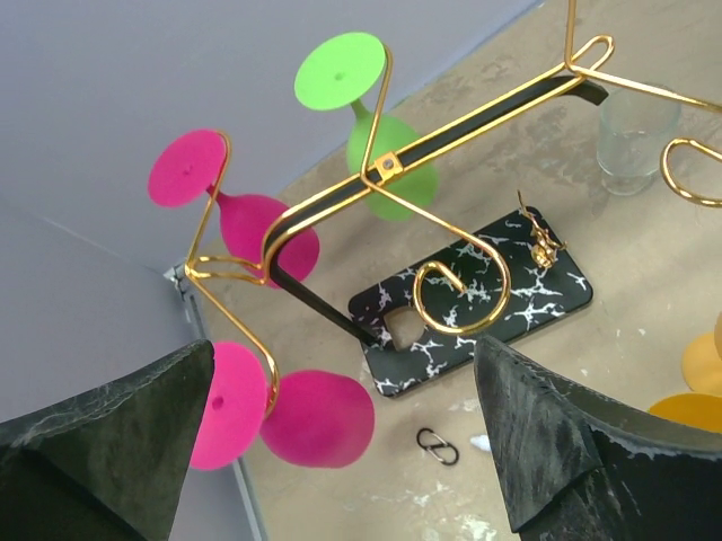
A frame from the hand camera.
Input: how far away is the spot at pixel (553, 176) from the camera in this shot
Report lengths in millimetres.
Output: Its depth is about 551 mm.
Input: Check whether the distance from the camera to the spot at pixel (415, 268) is below 330 mm. Write 1 for yes and 0 for no.
Output: 0
Input: Could you figure out which of the spot at pixel (587, 221) and the spot at pixel (10, 387) is farther away?
Output: The spot at pixel (587, 221) is the farther one.
Input: what is distance of the spot at pixel (527, 245) to the camera
Report lengths in millimetres.
Output: Close to 511 mm.
Input: Let me know the depth of the spot at pixel (207, 367). Report lengths in millimetres.
Output: It's 140 mm away.
Input: Can you tell how far the spot at pixel (545, 185) is from the camera (millimetres)?
Output: 550 mm, roughly.
Input: Measure how far the spot at pixel (415, 268) and the spot at pixel (545, 185) are from each other. Report lengths in millimetres.
Output: The distance is about 194 mm.
